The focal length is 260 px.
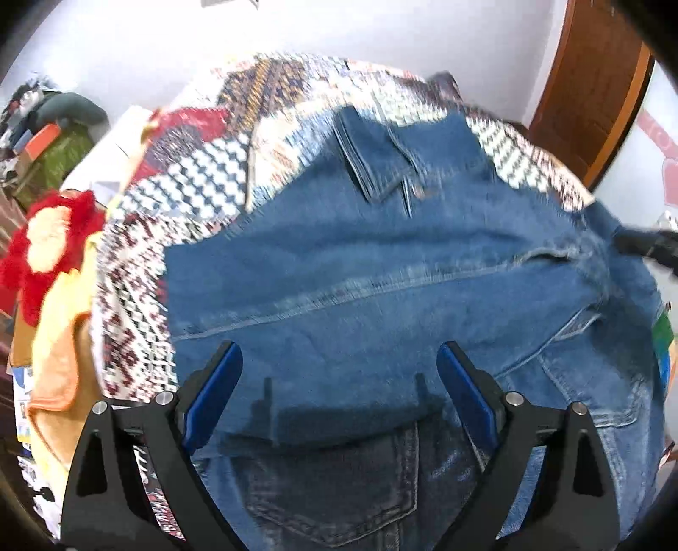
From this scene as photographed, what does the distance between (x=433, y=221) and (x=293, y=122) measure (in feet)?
0.780

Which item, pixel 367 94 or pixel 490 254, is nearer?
pixel 490 254

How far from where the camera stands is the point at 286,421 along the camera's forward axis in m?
0.153

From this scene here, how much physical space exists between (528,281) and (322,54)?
1436 millimetres

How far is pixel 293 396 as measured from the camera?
16.2 centimetres

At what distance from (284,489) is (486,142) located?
502 mm

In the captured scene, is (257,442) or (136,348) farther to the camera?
(136,348)

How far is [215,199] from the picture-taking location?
286mm

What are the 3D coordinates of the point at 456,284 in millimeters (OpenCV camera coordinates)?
(93, 9, 193)

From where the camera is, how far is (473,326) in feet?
0.563

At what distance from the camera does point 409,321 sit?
0.582 feet

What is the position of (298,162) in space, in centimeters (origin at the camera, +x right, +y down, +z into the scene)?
(-4.9, -13.0, 28.8)

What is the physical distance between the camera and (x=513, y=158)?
0.326 meters

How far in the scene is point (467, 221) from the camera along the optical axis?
22.8 centimetres

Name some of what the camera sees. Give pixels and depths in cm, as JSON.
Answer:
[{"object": "pointed jacket collar", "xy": [369, 161], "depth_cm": 22.8}, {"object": "large blue denim jacket", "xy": [382, 276], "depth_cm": 20.0}]

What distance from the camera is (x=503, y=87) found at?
1271mm

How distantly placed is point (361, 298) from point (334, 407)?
81 mm

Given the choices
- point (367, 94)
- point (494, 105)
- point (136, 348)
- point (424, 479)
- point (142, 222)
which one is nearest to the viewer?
point (424, 479)
